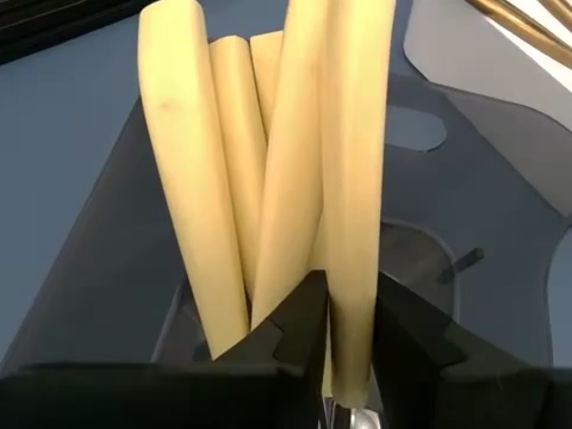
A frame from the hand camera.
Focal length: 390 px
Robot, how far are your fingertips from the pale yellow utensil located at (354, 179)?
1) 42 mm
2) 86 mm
1
